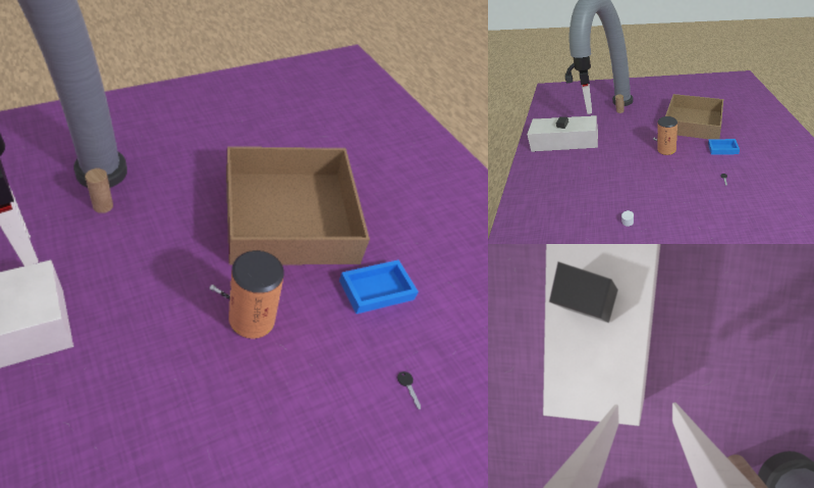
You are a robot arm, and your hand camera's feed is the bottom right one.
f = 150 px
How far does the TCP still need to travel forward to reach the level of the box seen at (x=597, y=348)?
Roughly 2.1 cm.
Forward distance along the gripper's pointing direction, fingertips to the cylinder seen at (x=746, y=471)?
The cylinder seen at (x=746, y=471): 6.0 cm.
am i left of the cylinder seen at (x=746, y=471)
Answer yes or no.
Yes
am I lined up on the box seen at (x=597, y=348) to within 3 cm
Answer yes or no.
No
